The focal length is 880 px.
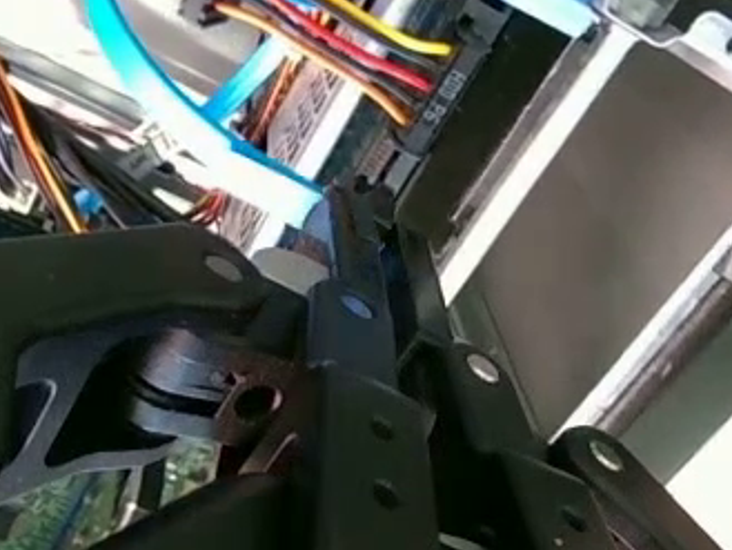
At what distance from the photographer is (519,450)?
11.0cm

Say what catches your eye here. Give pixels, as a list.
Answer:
- blue data cable (121, 34)

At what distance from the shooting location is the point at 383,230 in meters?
0.153

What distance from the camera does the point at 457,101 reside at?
175 millimetres

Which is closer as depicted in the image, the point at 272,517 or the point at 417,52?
the point at 272,517

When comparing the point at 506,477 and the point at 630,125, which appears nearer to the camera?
the point at 506,477

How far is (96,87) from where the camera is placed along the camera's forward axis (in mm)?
316

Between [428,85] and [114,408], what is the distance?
0.091 metres

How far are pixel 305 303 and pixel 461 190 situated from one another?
0.073 metres

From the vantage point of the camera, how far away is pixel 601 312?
0.804 feet

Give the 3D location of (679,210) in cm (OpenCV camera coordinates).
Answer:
(7.9, -1.6, 22.9)

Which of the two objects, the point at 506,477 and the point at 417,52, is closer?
the point at 506,477

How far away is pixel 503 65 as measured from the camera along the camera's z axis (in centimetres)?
17.6

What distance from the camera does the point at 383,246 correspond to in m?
0.153

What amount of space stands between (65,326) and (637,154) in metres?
0.207

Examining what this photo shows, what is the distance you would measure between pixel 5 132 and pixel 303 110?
103 mm

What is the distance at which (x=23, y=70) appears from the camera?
311 millimetres

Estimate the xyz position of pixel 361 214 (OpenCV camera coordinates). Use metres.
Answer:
(-0.001, -0.010, 0.153)
